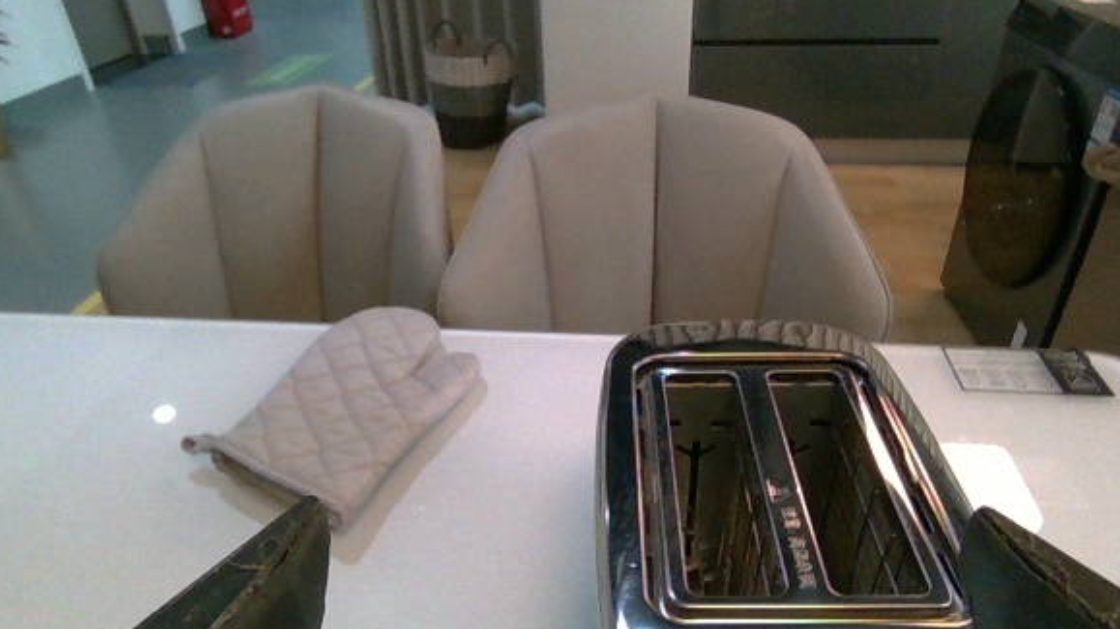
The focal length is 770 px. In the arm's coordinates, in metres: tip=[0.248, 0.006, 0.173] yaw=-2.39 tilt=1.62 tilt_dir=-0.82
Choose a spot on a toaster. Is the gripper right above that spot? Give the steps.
Toaster: pixel (794, 552)
Where the gripper would land: below the picture
Offset right in the picture ≈ 0.072 m
Offset up in the picture ≈ 0.155 m
Picture right, in the arm's axes = (cos(yaw), sin(yaw)) = (cos(-2.39), sin(-2.39)) = (-0.731, -0.683)
Picture up, in the arm's axes = (-sin(yaw), cos(yaw)) = (0.683, -0.731)
Move = offset right × picture right + offset up × picture up = 0.072 × (-0.731, -0.683) + 0.155 × (0.683, -0.731) = (0.053, -0.162) m
Target = tip + move = (0.248, 0.006) + (0.053, -0.162) = (0.301, -0.156) m
Length of the move = √(0.053² + (-0.162)²) = 0.170 m
Lined up (within 0.02 m)? 0.170 ≥ 0.02, so no
